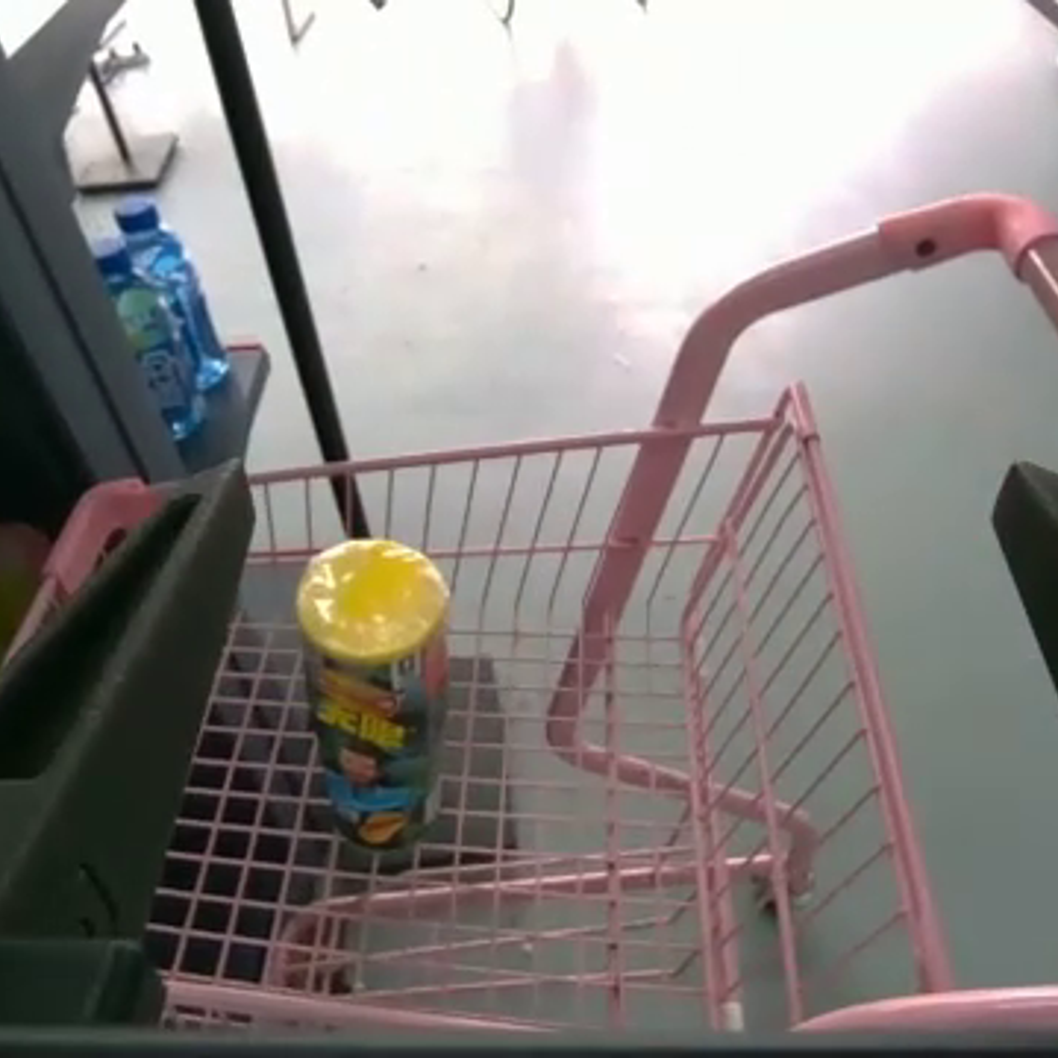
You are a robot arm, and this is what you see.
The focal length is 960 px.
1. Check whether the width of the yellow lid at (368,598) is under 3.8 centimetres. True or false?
false
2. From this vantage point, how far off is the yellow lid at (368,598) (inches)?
17.4
